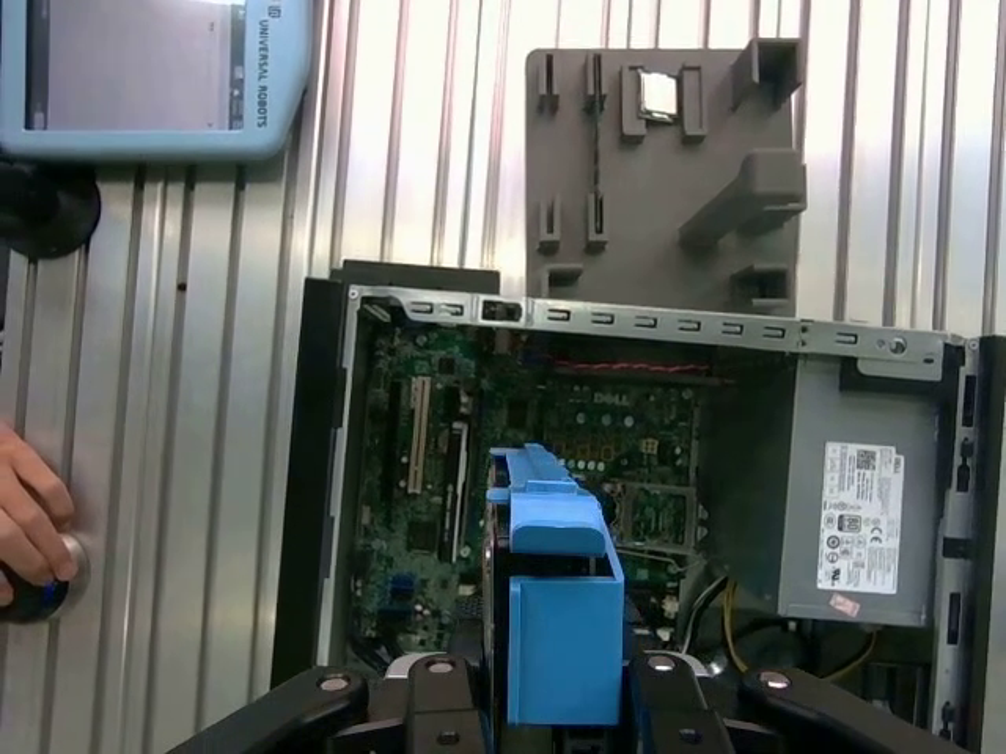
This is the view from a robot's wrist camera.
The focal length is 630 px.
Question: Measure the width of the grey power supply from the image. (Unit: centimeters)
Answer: 14.9 centimeters

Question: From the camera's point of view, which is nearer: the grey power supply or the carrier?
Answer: the carrier

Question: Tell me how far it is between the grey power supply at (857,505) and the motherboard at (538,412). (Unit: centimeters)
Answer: 21.8 centimeters

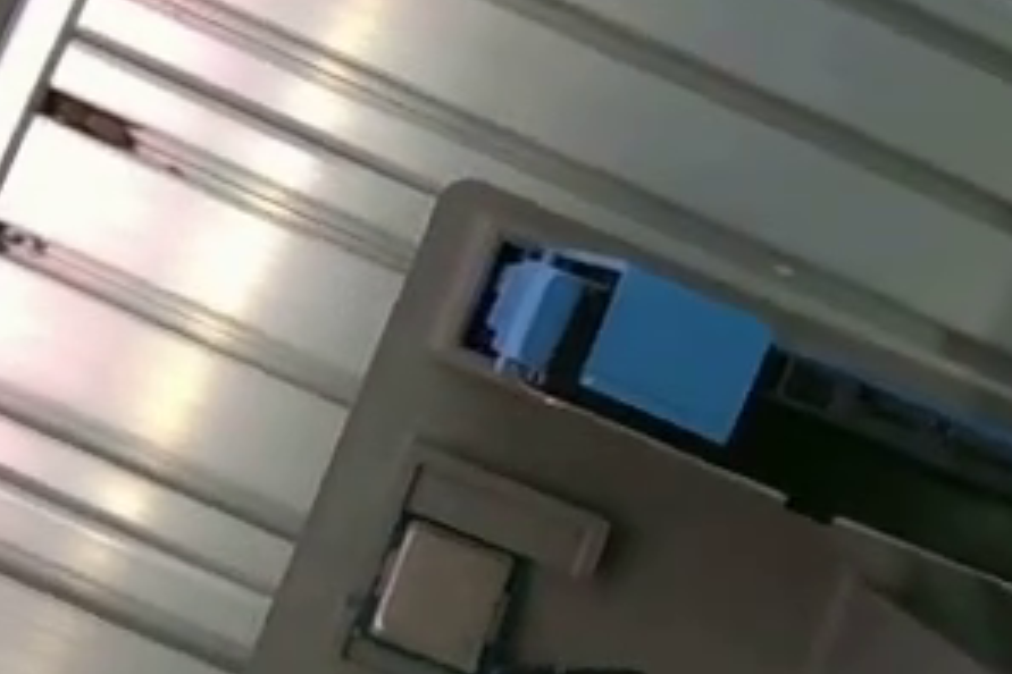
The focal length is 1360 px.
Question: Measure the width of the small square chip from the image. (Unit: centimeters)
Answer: 3.2 centimeters

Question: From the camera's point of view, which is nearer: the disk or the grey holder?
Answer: the disk

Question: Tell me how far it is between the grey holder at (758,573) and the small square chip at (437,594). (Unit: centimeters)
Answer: 8.8 centimeters

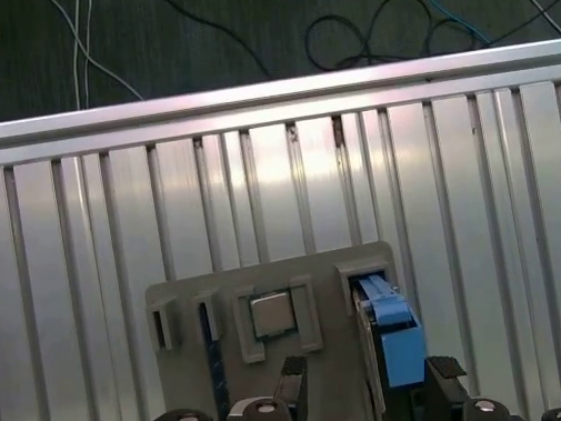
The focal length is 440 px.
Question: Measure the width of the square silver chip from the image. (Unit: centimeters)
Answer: 3.1 centimeters

